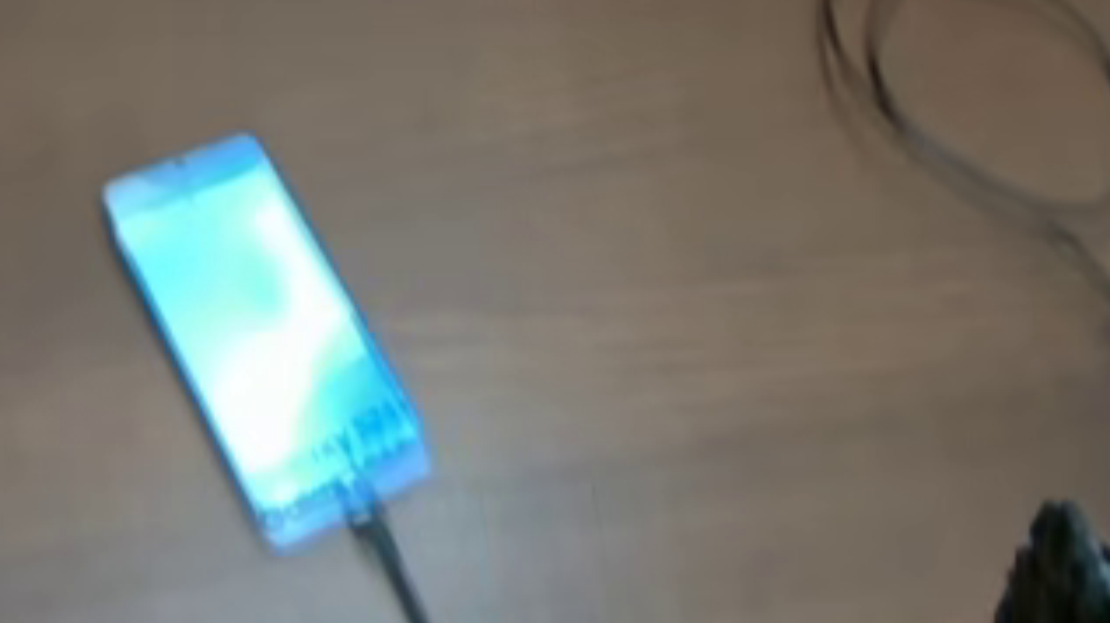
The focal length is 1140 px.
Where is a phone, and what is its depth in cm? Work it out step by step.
Position in the image: (281, 358)
Edge pixels: (179, 158), (360, 514)
Size in the image = √((360 - 179)² + (514 - 158)²) = 399 px
Real size ≈ 17.4 cm
Depth = focal length × real size / size in the image = 1140 × 17.4 / 399 = 49.7 cm
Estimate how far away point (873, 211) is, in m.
0.591
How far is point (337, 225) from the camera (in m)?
0.511
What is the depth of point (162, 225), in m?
0.481
